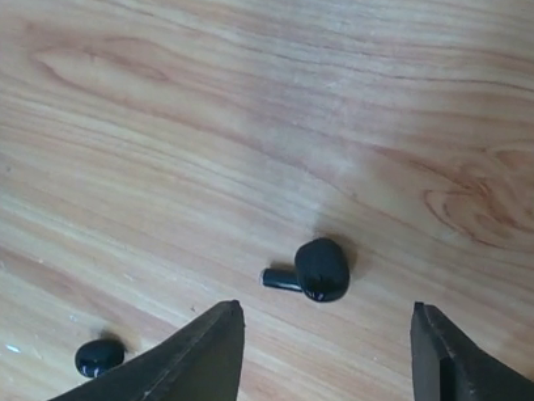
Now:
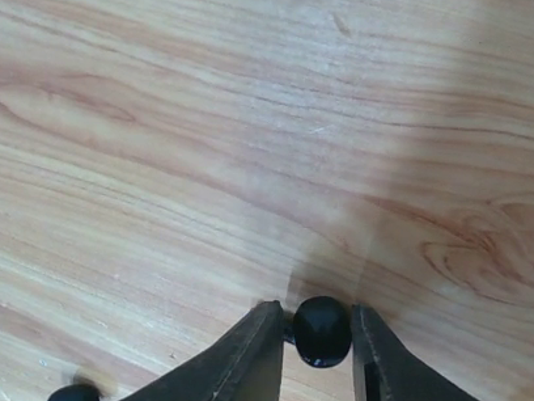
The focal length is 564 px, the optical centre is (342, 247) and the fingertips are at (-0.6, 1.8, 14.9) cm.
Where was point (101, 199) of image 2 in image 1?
[133, 156]
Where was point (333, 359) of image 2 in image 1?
[333, 294]
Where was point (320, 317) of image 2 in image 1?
[320, 262]
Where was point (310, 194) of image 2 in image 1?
[323, 146]
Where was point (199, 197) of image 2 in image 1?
[222, 151]
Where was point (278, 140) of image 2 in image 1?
[294, 95]
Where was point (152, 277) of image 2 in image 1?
[177, 230]
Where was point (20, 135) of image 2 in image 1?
[62, 96]
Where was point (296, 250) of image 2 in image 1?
[309, 201]
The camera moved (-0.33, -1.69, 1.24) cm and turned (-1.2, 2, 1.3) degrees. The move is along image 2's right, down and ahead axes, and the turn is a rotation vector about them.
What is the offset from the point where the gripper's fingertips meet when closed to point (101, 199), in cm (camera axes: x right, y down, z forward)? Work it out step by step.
Same point in image 1: (133, 156)
Lens distortion: small
Corrected for the turn = (133, 156) rotated by (1.2, -2, -1.3) degrees = (107, 148)
Parallax in y = 148 - 199 = -51 px
Pixels from centre = 148 - 247 = -99 px
Depth = (focal length * move down - pixels from centre * move ahead) / parallax = (564 * (-1.69) - (-99) * 1.24) / (-51) = (-953.16 - (-122.76)) / (-51) = -830.4 / (-51) = 16.3 cm
Right of the camera = (x - centre x) * depth / focal length = (101 - 342) * 16.3 / 564 = -7.0 cm
Down from the camera = (y - centre y) * depth / focal length = (199 - 247) * 16.3 / 564 = -1.4 cm
Offset = (right, down, depth) - fingertips = (-7.0, -1.4, 16.3) - (-0.6, 1.8, 14.9) = (-6.4, -3.2, 1.4) cm
Would closing now pinch that exact spot? no
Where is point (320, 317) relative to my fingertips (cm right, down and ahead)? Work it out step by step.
Same point in image 1: (320, 262)
Lens distortion: small
Corrected for the turn = (320, 262) rotated by (1.2, -2, -1.3) degrees = (300, 251)
Parallax in y = 251 - 317 = -66 px
Pixels from centre = 251 - 247 = 4 px
Depth = (focal length * move down - pixels from centre * move ahead) / parallax = (564 * (-1.69) - 4 * 1.24) / (-66) = (-953.16 - 4.96) / (-66) = -958.12 / (-66) = 14.5 cm
Right of the camera = (x - centre x) * depth / focal length = (320 - 342) * 14.5 / 564 = -0.6 cm
Down from the camera = (y - centre y) * depth / focal length = (317 - 247) * 14.5 / 564 = 1.8 cm
Offset = (right, down, depth) - fingertips = (-0.6, 1.8, 14.5) - (-0.6, 1.8, 14.9) = (0.0, 0.0, -0.4) cm
Would closing now pinch that exact spot? yes
